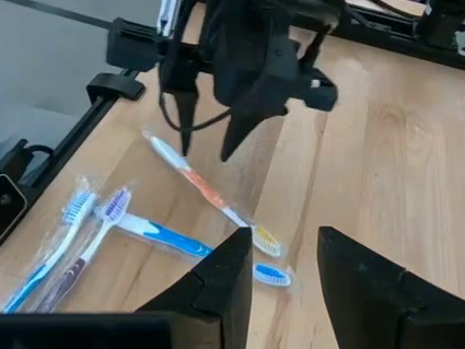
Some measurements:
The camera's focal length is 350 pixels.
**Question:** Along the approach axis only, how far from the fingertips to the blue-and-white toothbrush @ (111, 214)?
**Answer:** 16.4cm.

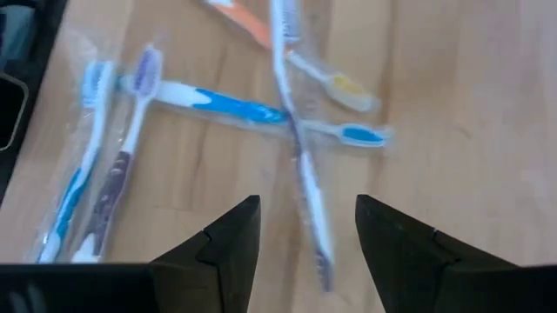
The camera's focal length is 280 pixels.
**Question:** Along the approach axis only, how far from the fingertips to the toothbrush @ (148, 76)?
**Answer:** 8.3cm.

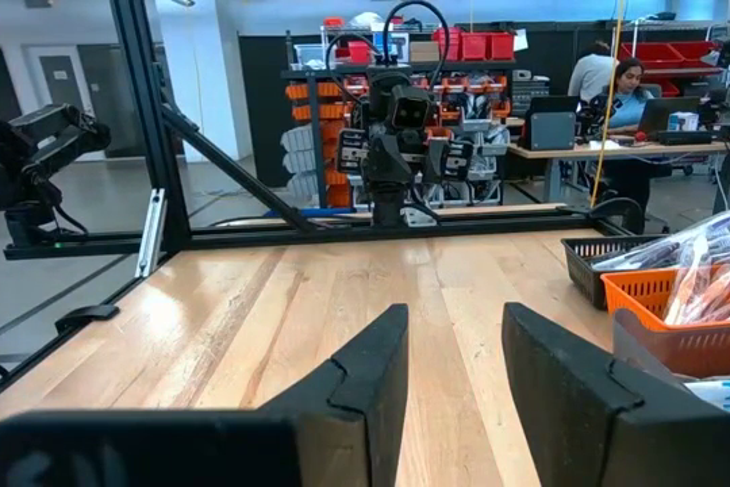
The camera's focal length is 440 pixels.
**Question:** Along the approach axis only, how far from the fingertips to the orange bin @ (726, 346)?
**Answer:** 21.0cm.

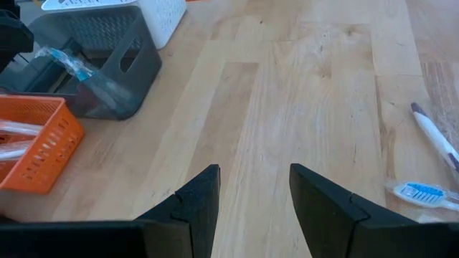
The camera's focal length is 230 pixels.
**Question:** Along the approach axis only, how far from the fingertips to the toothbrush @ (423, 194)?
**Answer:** 5.8cm.

